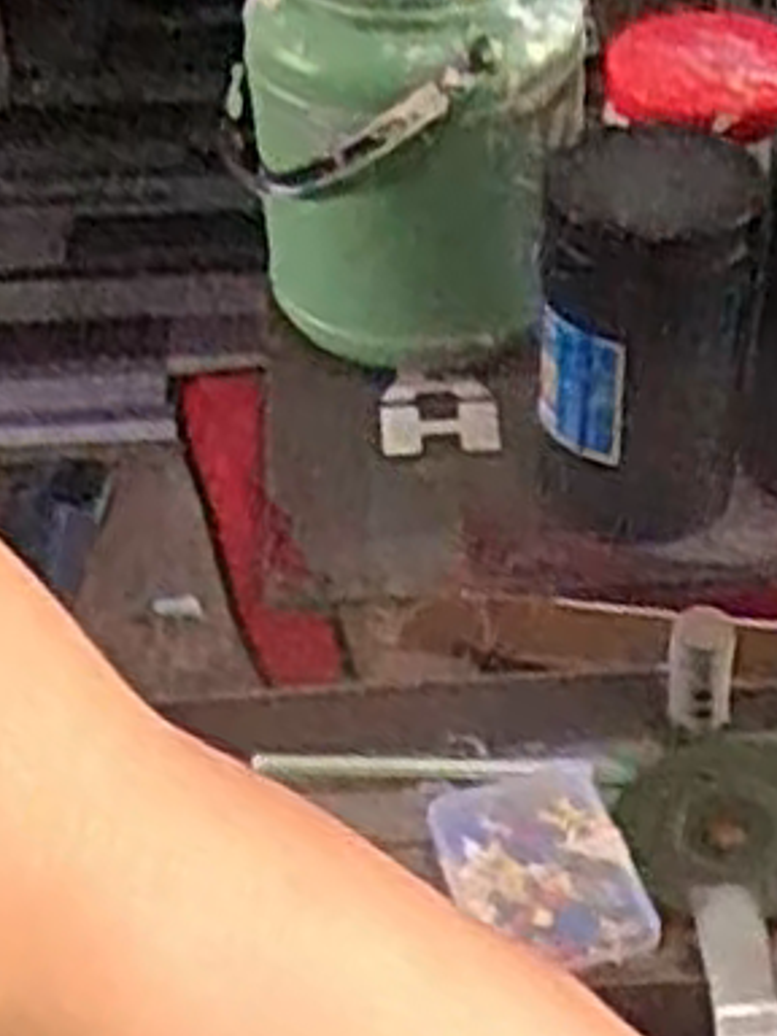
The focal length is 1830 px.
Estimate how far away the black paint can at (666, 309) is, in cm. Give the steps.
Edge pixels: (661, 127), (624, 541)
Real size ≈ 19.0 cm
Apparent size = sqrt((661 - 624)^2 + (541 - 127)^2) = 416 px
Distance from the camera = focal length * real size / apparent size = 1830 * 19.0 / 416 = 83.6 cm
